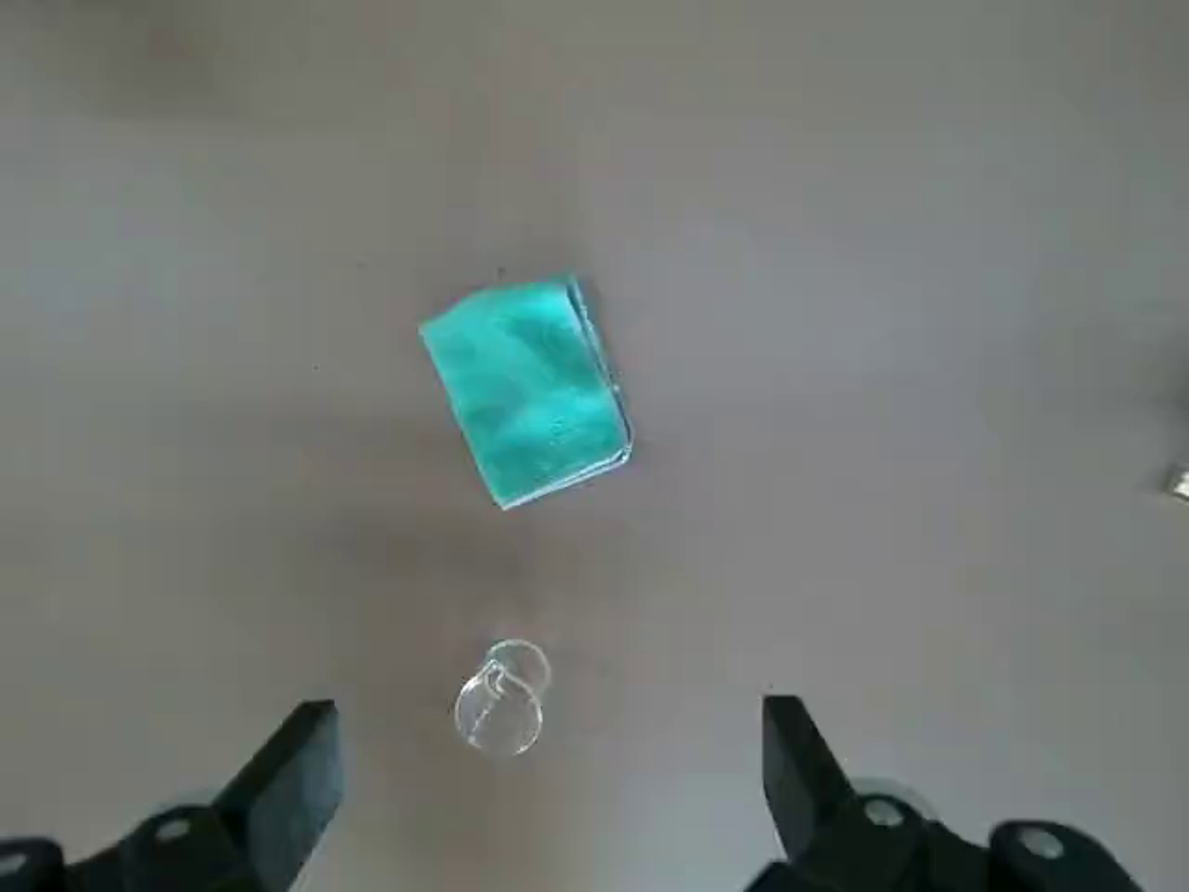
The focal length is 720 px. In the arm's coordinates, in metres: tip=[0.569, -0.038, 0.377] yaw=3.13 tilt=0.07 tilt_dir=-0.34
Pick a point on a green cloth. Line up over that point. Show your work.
Green cloth: pixel (517, 357)
Going straight down, the gripper lands at: (619, 475)
Error right in the image ≈ -0.070 m
Error up in the image ≈ 0.086 m
Image right, in the arm's axes = (cos(yaw), sin(yaw)) = (cos(3.13), sin(3.13)) = (-1.000, 0.012)
Image up, in the arm's axes = (-sin(yaw), cos(yaw)) = (-0.012, -1.000)
Move = error right · image right + error up · image up = -0.070 · (-1.000, 0.012) + 0.086 · (-0.012, -1.000) = (0.069, -0.087) m
Target = tip + move = (0.569, -0.038) + (0.069, -0.087) = (0.638, -0.125) m
Length of the move = √(0.069² + (-0.087)²) = 0.111 m
Lined up before moving (within 0.02 m)? 0.111 ≥ 0.02, so no
